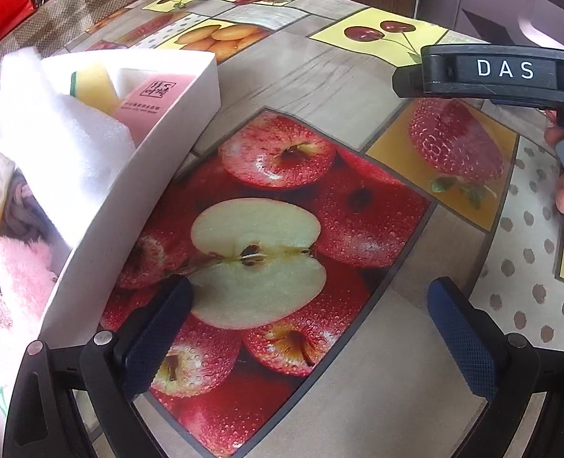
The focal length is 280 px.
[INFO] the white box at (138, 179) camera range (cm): 12.2
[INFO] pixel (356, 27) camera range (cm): 23.0
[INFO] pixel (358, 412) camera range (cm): 9.1
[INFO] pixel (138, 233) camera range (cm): 13.5
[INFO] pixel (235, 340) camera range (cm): 11.0
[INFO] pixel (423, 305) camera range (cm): 10.7
